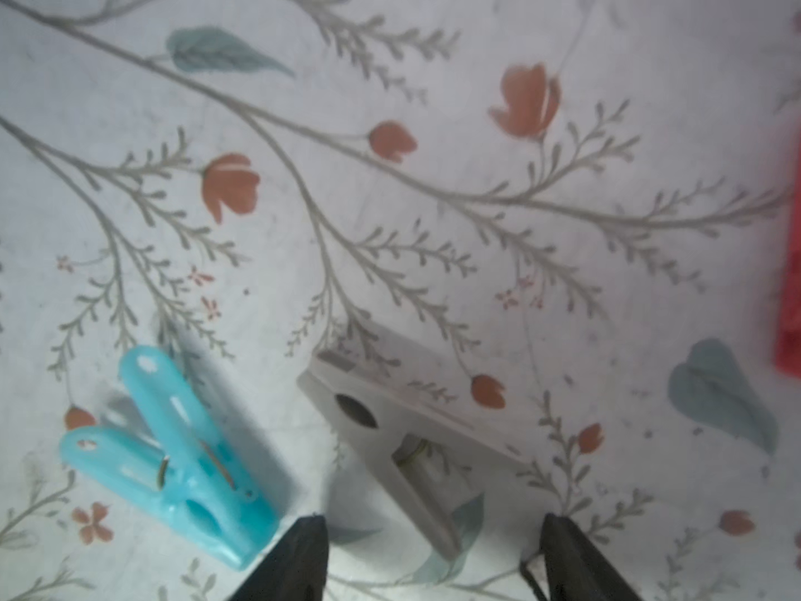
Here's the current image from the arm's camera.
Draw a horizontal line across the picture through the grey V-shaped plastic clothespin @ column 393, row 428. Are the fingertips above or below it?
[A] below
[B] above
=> [A] below
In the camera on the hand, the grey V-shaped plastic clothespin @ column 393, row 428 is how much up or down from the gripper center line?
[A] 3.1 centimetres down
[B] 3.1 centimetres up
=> [B] 3.1 centimetres up
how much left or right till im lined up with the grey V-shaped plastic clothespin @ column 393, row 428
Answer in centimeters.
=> 0.9 centimetres to the left.
